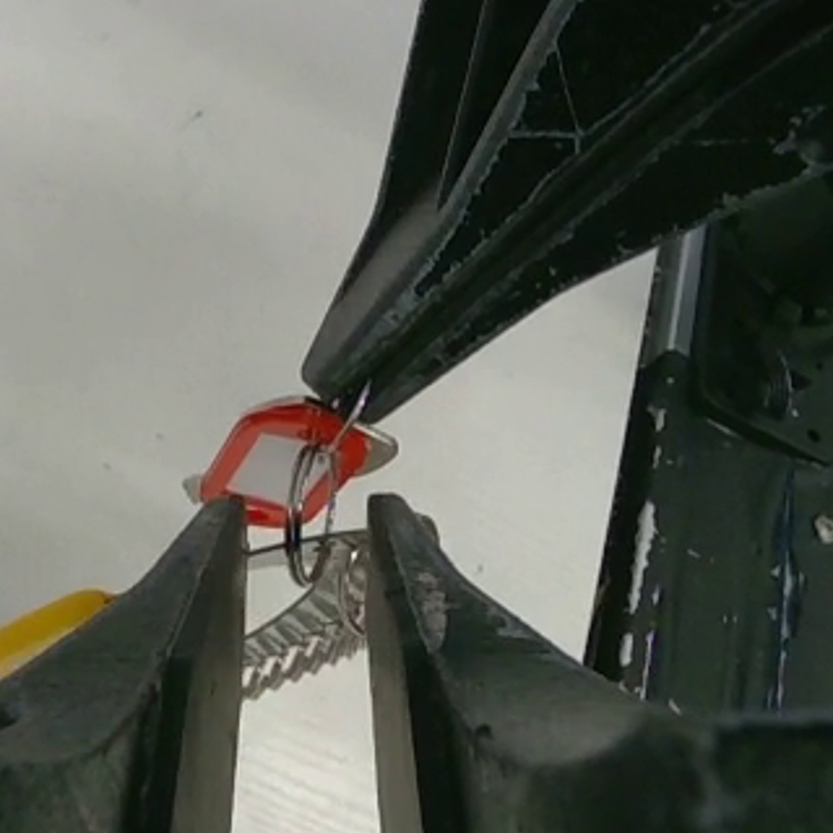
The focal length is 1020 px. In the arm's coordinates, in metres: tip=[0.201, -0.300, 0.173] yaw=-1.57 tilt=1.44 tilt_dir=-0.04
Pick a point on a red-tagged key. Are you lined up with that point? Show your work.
Red-tagged key: at (264, 449)
Going straight down, the gripper lands at: (295, 523)
Error right in the picture ≈ -0.006 m
Error up in the picture ≈ 0.010 m
Picture right, in the arm's axes = (cos(yaw), sin(yaw)) = (cos(-1.57), sin(-1.57)) = (0.001, -1.000)
Picture up, in the arm's axes = (-sin(yaw), cos(yaw)) = (1.000, 0.001)
Move = error right * picture right + error up * picture up = -0.006 * (0.001, -1.000) + 0.010 * (1.000, 0.001) = (0.010, 0.006) m
Target = tip + move = (0.201, -0.300) + (0.010, 0.006) = (0.211, -0.294) m
Distance to move = sqrt(0.010^2 + 0.006^2) = 0.012 m
Lined up (within 0.02 m)? 0.012 < 0.02, so yes
